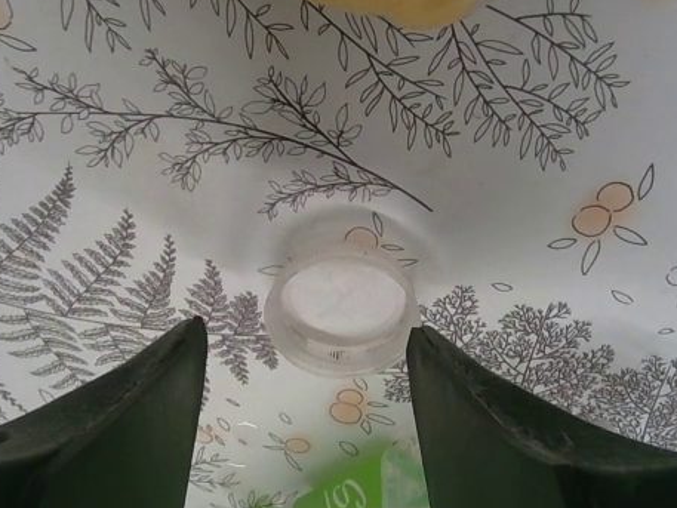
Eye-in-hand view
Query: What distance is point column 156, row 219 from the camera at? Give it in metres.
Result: 0.154 m
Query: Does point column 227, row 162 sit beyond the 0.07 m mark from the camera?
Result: yes
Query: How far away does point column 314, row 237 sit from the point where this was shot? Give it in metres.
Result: 0.156 m
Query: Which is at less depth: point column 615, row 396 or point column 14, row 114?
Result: point column 14, row 114
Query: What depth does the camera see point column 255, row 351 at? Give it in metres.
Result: 0.179 m
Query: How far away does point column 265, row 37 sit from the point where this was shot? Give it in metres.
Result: 0.128 m
